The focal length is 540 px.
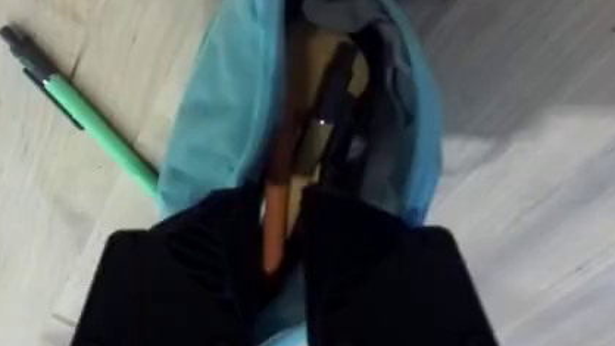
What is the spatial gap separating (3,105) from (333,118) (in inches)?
8.00

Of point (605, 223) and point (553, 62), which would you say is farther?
point (605, 223)

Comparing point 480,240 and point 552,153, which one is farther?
point 480,240

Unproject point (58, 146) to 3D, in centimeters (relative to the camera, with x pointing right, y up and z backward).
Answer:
(-14.6, 1.6, -30.7)

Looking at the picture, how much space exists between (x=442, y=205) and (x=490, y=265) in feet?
0.154

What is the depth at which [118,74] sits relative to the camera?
0.271 m

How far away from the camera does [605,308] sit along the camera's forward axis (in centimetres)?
29.5

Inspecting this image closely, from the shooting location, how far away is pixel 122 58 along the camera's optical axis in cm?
26.5

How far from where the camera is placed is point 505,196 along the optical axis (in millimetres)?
268

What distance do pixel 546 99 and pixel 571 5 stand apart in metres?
0.041

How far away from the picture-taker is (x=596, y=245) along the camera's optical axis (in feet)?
0.899

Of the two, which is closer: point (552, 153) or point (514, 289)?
point (552, 153)

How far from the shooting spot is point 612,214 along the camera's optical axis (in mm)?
262

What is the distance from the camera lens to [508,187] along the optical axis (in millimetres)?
265

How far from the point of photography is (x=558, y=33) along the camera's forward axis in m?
0.221

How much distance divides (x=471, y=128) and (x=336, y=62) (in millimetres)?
77

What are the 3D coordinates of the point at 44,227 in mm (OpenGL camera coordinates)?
(-175, -36, -349)
